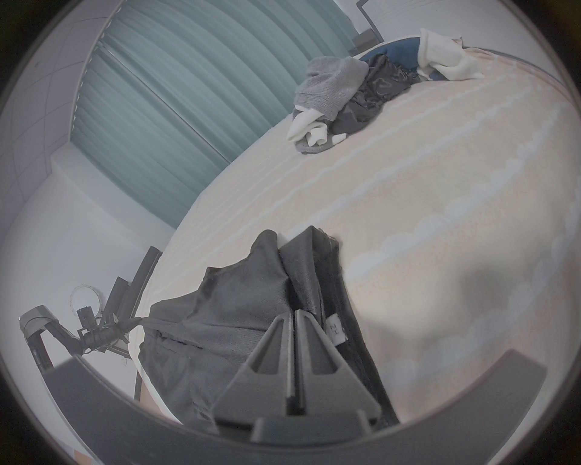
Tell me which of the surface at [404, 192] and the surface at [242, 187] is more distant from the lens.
the surface at [242, 187]
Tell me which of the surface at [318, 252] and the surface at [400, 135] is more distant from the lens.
the surface at [400, 135]
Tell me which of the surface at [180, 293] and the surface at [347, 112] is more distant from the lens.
the surface at [180, 293]
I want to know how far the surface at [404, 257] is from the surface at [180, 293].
438mm
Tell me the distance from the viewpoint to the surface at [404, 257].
94mm
